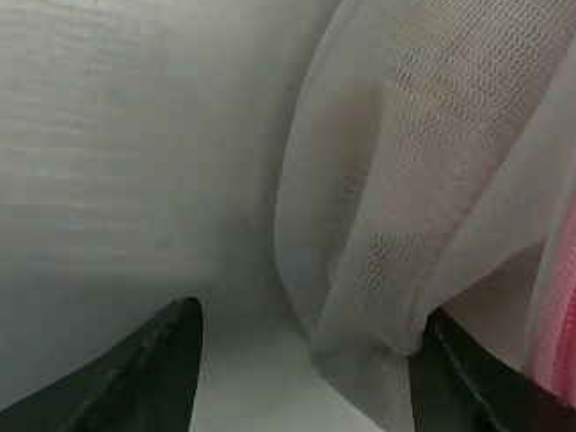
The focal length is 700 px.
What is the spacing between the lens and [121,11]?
0.129m

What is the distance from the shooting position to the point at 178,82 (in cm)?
13.8

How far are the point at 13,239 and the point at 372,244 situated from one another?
0.214ft

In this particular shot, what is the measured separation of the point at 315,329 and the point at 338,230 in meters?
0.022

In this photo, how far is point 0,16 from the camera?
0.120m

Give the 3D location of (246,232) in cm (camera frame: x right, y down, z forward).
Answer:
(-0.9, 0.3, 15.5)

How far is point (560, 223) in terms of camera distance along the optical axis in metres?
0.091

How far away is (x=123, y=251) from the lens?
142mm

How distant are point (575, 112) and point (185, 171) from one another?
0.079 metres

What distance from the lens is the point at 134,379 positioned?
0.102 metres

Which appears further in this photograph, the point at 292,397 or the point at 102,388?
the point at 292,397

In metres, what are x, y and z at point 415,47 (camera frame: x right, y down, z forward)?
(0.022, -0.029, 0.118)

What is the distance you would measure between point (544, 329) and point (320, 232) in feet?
0.196

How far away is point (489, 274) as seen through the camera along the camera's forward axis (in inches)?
4.54

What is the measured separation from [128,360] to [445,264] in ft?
0.173

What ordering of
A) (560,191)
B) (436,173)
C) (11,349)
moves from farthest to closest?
(11,349) > (436,173) > (560,191)

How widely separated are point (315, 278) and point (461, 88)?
56 millimetres

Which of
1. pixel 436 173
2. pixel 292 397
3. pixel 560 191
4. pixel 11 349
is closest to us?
pixel 560 191

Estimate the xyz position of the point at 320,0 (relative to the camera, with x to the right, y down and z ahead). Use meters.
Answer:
(0.007, -0.047, 0.149)

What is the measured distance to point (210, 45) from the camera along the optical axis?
0.457ft

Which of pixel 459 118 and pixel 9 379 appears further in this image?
pixel 9 379

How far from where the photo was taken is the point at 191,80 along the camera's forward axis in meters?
0.139

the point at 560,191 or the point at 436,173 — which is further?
the point at 436,173
